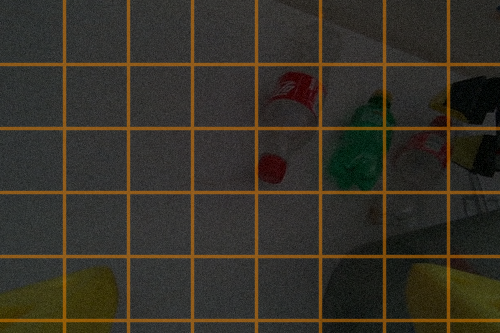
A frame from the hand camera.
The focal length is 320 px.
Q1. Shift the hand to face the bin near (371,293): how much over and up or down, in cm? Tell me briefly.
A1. Slide 11.0 cm right and 17.8 cm down.

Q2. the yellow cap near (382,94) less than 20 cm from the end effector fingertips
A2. nope

